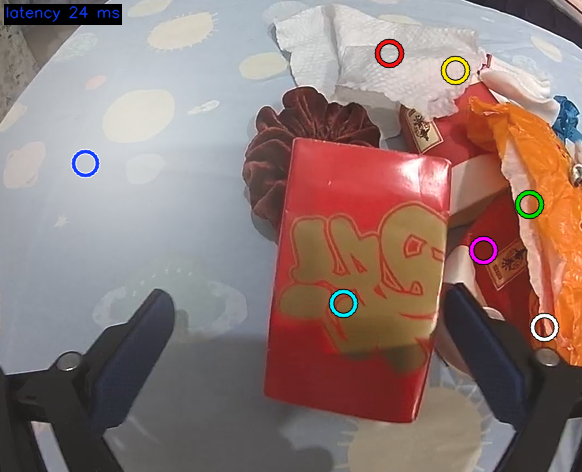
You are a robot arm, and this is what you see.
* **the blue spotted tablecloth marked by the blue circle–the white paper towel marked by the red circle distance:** 192 mm
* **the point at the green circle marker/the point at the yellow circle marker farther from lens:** the point at the yellow circle marker
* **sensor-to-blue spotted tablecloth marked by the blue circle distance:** 179 mm
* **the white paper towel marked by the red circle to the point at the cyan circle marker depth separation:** 54 mm
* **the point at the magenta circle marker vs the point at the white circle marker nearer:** the point at the white circle marker
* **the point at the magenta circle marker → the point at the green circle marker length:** 28 mm
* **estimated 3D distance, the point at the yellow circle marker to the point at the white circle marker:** 136 mm
